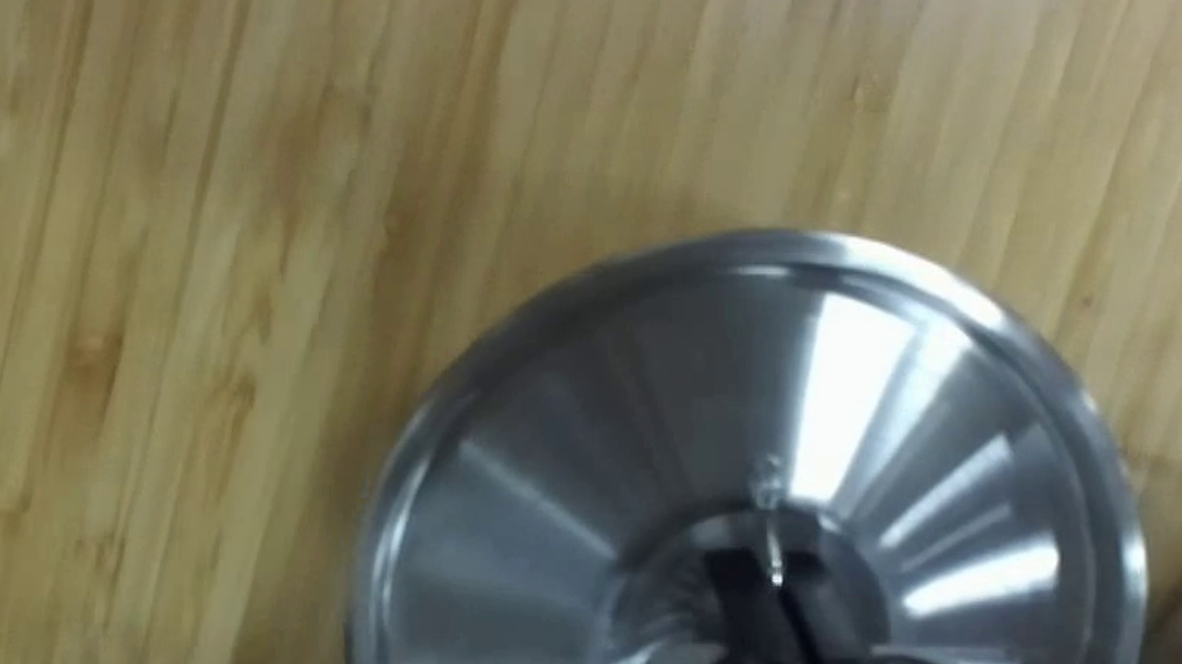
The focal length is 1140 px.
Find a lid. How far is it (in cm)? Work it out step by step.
Pixel: (758, 378)
Edges: (366, 516), (1116, 451)
Size in the image = sqrt((1116 - 366)^2 + (516 - 451)^2) = 753 px
Physical size ≈ 10.9 cm
Depth = focal length * physical size / size in the image = 1140 * 10.9 / 753 = 16.5 cm
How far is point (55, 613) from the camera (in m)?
0.207
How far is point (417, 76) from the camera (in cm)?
19.5
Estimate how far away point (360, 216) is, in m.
0.199
